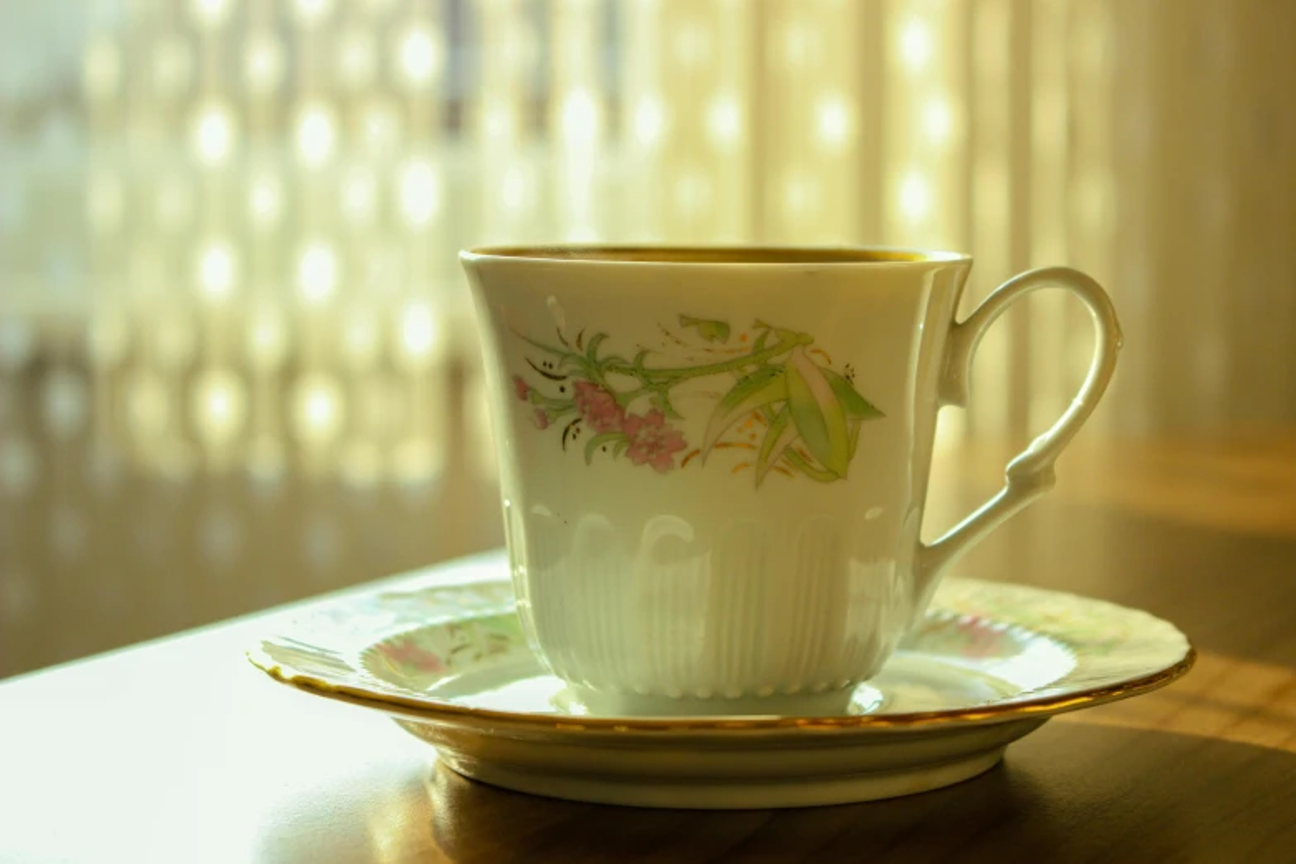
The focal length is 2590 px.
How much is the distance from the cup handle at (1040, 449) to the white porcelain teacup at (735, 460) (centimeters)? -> Roughly 5.7 cm.
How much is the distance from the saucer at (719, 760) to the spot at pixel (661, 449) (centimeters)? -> Roughly 5.3 cm.
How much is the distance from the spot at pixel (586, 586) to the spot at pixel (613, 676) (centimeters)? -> Roughly 1.4 cm.
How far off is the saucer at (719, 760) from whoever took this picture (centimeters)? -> The camera is 35.6 cm from the saucer at (719, 760).
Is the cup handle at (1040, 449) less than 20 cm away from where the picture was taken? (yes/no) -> no
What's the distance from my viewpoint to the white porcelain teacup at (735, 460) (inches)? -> The white porcelain teacup at (735, 460) sits about 15.2 in away.
